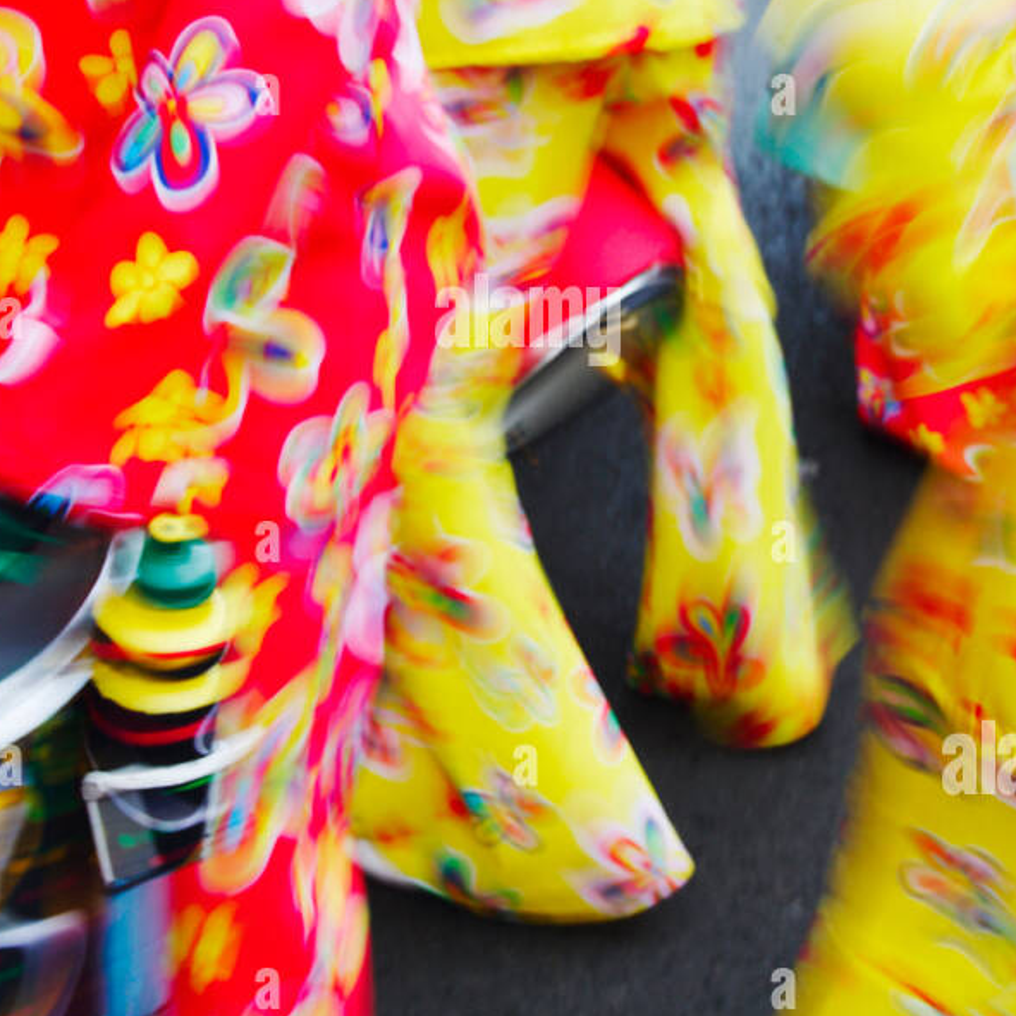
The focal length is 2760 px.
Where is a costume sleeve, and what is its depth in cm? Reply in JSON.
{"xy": [939, 48], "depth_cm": 138.8}
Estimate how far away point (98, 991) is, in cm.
144.5
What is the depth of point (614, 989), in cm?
239.6
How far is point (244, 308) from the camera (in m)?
1.395
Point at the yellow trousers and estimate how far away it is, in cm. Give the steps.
Location: (480, 588)
Edges: (540, 917), (654, 57)
Apparent size = sqrt((654 - 540)^2 + (917 - 57)^2) = 868 px
True size: about 74.2 cm
Depth = focal length * true size / apparent size = 2760 * 74.2 / 868 = 235.9 cm
